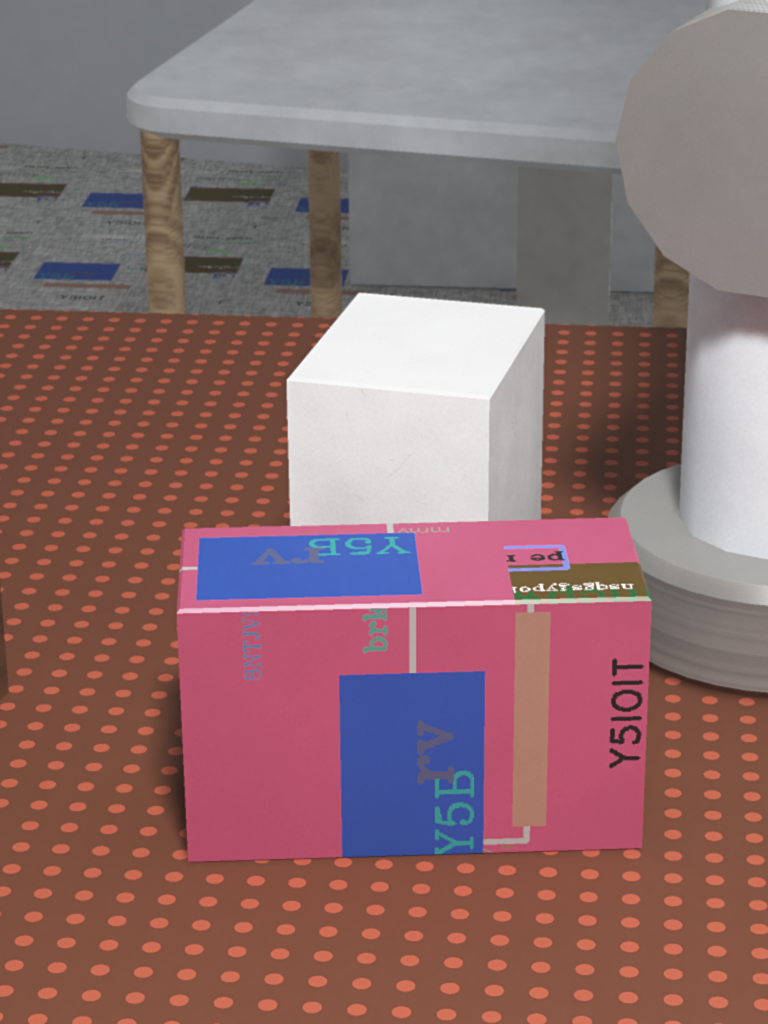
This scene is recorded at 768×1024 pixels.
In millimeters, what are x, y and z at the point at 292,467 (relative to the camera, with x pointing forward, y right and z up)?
(710, -25, 12)

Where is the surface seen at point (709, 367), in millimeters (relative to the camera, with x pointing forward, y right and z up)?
(716, 90, 40)

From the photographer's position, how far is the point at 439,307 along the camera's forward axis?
748mm

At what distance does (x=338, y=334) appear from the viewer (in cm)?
72.9

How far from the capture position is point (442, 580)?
632 mm

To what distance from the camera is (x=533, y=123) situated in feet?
5.806

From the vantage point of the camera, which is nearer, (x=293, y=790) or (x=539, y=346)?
(x=293, y=790)

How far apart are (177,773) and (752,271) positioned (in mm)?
203

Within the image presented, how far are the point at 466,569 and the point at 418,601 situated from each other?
21mm

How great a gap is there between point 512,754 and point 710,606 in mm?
102

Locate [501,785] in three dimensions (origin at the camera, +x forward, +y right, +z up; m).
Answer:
(0.642, 0.029, -0.068)

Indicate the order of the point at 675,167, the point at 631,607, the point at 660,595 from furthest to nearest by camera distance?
the point at 660,595
the point at 675,167
the point at 631,607

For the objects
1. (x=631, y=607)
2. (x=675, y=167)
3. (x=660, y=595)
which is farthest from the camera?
(x=660, y=595)

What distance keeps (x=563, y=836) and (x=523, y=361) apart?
0.145 metres

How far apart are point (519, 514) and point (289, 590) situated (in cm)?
13.2

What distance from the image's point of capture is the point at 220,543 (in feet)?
2.140

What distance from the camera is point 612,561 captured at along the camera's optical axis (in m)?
0.641

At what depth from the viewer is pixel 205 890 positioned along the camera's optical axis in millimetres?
637

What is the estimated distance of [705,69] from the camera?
665 millimetres

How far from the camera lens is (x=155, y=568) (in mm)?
804

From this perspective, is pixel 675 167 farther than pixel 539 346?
No

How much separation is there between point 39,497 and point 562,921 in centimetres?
29.7

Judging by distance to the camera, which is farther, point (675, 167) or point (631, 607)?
point (675, 167)
